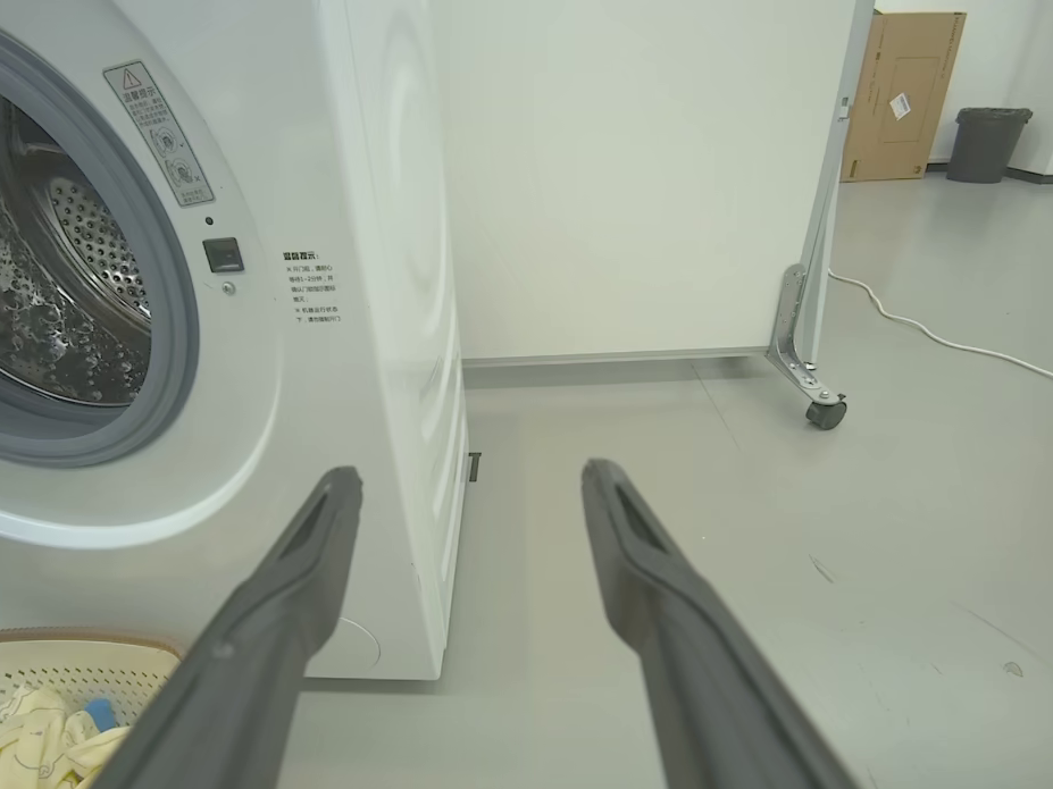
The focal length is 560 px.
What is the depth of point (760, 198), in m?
0.90
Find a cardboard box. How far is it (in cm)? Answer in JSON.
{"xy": [911, 52], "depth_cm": 235.9}
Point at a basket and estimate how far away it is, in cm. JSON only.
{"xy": [83, 662], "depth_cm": 51.7}
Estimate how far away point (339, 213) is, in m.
0.32
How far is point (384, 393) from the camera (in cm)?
38.0
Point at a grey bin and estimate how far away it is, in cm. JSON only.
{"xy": [992, 126], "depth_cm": 236.6}
